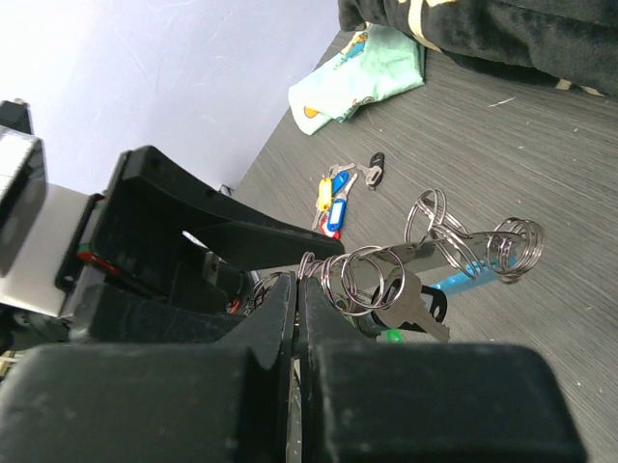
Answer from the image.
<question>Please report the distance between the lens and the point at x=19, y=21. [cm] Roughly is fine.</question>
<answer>59 cm.</answer>
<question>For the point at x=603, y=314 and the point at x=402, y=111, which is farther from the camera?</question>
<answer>The point at x=402, y=111.</answer>
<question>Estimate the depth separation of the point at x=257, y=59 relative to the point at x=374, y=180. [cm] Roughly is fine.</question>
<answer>26 cm.</answer>
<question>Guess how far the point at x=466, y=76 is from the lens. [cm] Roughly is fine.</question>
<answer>42 cm.</answer>
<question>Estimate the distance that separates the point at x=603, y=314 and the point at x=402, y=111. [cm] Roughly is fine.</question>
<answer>32 cm.</answer>
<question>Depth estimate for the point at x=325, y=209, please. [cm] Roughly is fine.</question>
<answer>53 cm.</answer>
